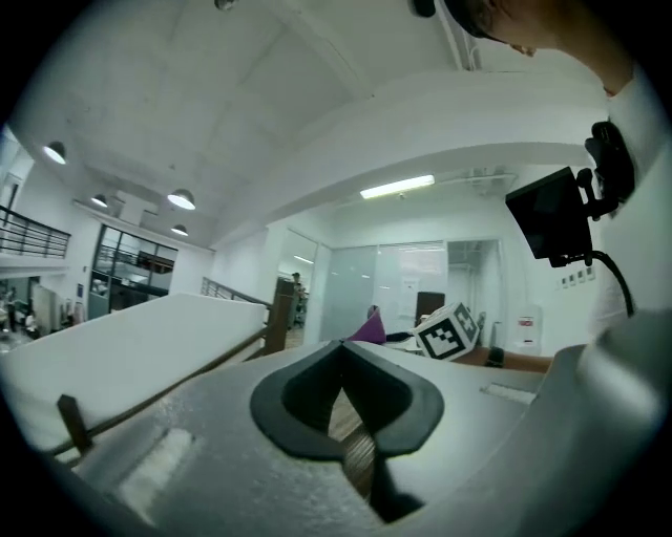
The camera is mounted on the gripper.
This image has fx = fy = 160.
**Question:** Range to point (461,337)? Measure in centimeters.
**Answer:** The depth is 17.7 cm.

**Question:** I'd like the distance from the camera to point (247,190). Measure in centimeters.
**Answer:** Somewhere near 310.1 cm.

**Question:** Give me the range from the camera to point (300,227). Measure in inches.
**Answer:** About 119.3 in.

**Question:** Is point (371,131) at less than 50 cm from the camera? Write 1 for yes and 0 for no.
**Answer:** 0

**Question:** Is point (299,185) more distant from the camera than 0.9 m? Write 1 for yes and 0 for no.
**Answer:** 1

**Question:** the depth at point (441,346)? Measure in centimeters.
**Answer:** Maybe 19.3 cm.

